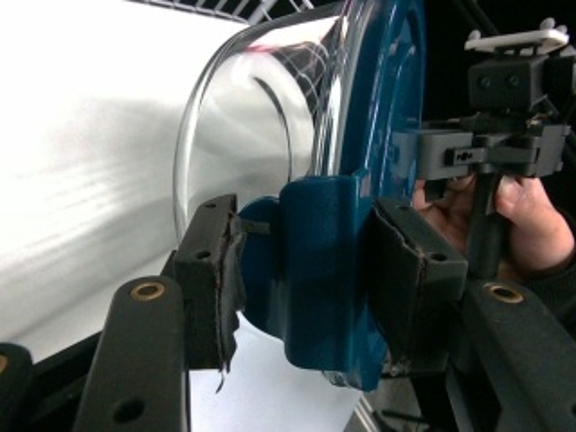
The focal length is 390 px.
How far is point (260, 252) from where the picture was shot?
0.361ft

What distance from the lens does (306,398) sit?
44.5cm

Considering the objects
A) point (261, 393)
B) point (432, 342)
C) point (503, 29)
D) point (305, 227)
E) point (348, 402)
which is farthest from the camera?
point (503, 29)

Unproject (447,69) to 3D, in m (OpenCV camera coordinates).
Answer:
(0.436, -0.403, 1.094)

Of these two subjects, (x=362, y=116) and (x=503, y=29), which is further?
(x=503, y=29)

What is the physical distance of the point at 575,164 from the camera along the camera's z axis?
0.992m

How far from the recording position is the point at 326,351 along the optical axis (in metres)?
0.102

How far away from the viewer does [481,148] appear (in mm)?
214

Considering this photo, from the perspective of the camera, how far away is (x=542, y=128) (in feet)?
0.746

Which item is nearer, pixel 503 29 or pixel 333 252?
pixel 333 252

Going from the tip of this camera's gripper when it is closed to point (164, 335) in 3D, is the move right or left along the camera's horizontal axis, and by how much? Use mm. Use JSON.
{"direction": "left", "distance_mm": 22}

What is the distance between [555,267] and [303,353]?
0.847 ft

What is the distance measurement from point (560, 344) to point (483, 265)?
0.819 feet

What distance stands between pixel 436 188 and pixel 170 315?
0.245m

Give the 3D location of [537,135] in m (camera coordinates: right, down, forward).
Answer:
(0.139, -0.045, 0.224)

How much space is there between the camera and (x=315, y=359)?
0.340ft

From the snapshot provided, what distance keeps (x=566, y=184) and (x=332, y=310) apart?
45.65 inches

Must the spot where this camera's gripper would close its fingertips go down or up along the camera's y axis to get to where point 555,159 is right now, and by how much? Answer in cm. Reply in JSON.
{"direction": "up", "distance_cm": 4.2}

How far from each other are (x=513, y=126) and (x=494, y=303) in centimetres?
23.0

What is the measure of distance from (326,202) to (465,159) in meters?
0.149

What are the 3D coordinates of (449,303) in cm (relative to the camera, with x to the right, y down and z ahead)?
(2.9, 1.6, 7.2)

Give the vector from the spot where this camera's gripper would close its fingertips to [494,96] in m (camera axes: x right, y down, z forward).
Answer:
(0.133, -0.087, 0.151)

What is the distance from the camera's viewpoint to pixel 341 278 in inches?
3.73

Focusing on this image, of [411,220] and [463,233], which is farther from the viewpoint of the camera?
[463,233]

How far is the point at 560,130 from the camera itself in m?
0.242

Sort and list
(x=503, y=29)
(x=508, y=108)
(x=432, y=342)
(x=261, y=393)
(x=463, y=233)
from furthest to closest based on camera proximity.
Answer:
(x=503, y=29)
(x=261, y=393)
(x=463, y=233)
(x=508, y=108)
(x=432, y=342)

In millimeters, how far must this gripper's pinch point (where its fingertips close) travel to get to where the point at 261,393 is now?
343
